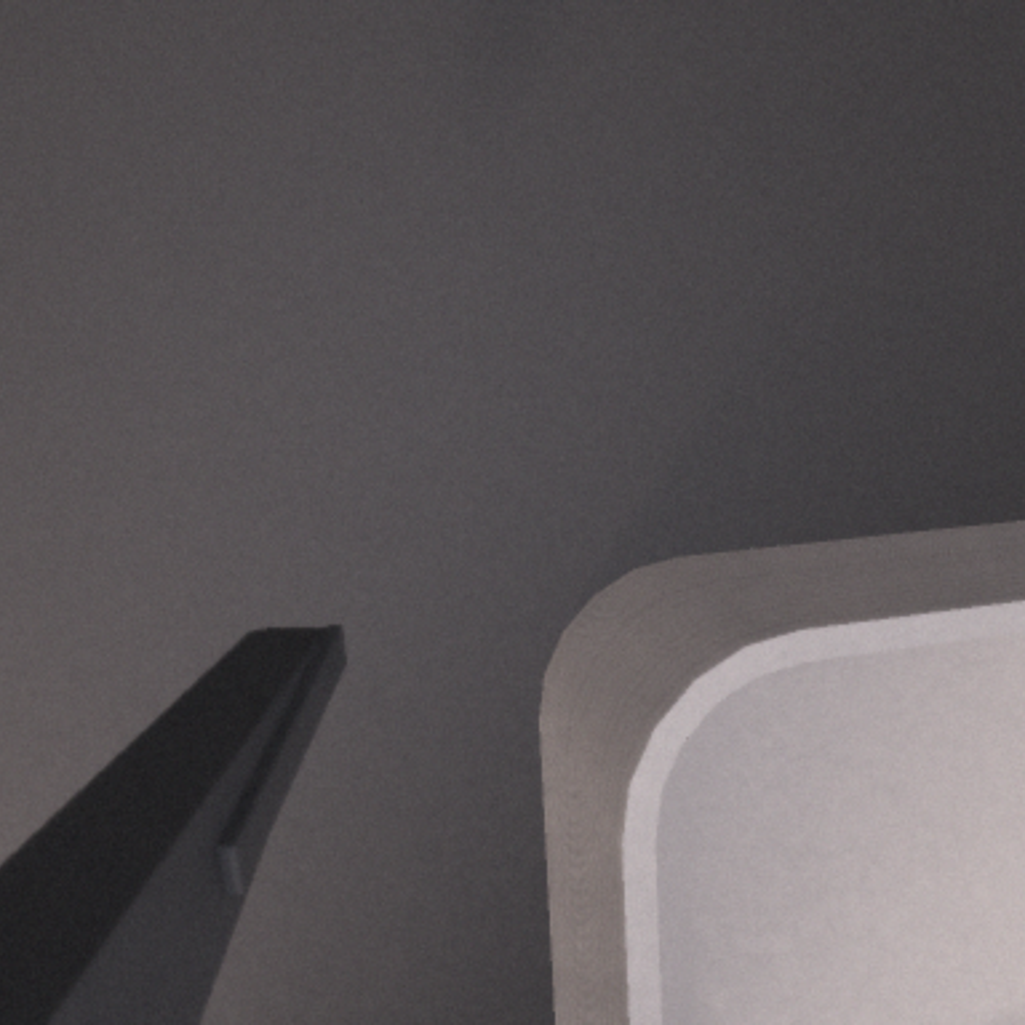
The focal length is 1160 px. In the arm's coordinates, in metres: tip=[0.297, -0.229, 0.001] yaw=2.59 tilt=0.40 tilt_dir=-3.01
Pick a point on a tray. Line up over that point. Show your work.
Tray: at (930, 783)
Spot straight below the gripper: (554, 506)
Gap right in the image ≈ 0.071 m
Gap up in the image ≈ -0.056 m
Image right, in the arm's axes = (cos(yaw), sin(yaw)) = (cos(2.59), sin(2.59)) = (-0.852, 0.524)
Image up, in the arm's axes = (-sin(yaw), cos(yaw)) = (-0.524, -0.852)
Move = gap right × image right + gap up × image up = 0.071 × (-0.852, 0.524) + (-0.056) × (-0.524, -0.852) = (-0.031, 0.085) m
Goal = tip + move = (0.297, -0.229) + (-0.031, 0.085) = (0.266, -0.144) m
Distance to move = √((-0.031)² + 0.085²) = 0.090 m
Lined up before moving (within 0.02 m)? 0.090 ≥ 0.02, so no
